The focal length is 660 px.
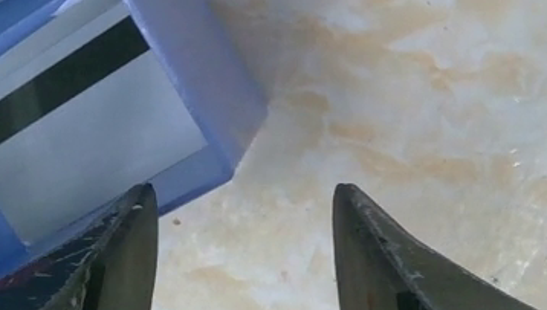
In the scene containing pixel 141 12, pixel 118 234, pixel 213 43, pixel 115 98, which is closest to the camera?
pixel 118 234

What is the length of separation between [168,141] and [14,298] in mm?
140

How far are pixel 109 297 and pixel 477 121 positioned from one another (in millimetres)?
145

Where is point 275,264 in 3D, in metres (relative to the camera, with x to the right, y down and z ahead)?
(0.001, 0.037, 0.229)

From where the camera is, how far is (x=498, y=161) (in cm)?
21.0

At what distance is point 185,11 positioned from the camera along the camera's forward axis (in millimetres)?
182

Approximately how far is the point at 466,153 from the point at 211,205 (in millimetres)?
86

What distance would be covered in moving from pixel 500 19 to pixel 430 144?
1.75 inches

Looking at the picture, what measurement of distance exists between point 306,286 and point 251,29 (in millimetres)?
89

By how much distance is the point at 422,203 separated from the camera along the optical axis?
8.55 inches

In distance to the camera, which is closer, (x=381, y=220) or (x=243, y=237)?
(x=381, y=220)

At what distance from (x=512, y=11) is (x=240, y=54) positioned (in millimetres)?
86

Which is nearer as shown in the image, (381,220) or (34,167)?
(381,220)

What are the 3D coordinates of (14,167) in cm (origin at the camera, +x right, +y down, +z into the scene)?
(-9.0, 0.4, 22.8)

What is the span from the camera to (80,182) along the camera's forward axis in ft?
0.742

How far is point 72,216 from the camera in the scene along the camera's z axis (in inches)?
9.05

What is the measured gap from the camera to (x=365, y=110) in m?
0.213

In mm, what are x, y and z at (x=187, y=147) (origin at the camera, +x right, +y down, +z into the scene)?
(-29, -3, 222)

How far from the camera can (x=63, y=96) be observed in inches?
8.61

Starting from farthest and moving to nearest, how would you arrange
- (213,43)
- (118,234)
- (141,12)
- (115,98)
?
(115,98), (213,43), (141,12), (118,234)

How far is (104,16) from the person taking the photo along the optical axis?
21.0 cm

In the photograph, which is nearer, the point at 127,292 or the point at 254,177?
the point at 127,292

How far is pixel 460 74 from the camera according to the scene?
0.206m
